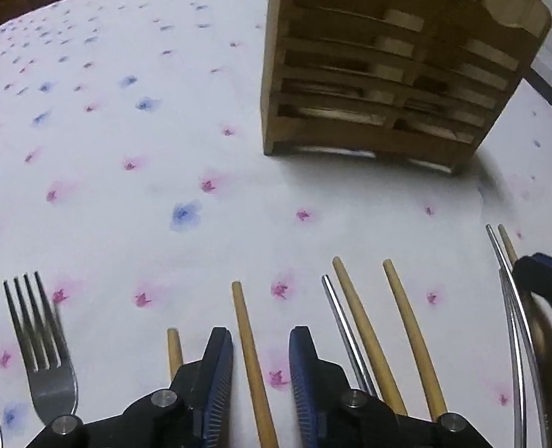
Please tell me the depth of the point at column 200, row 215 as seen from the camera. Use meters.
0.155 m
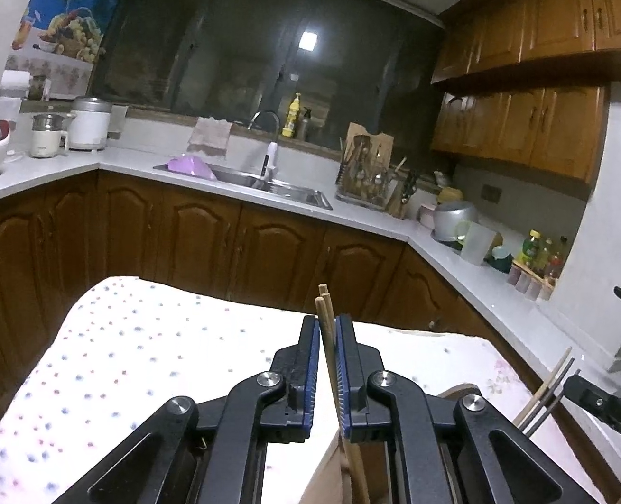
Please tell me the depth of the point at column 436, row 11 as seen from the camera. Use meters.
1.340 m
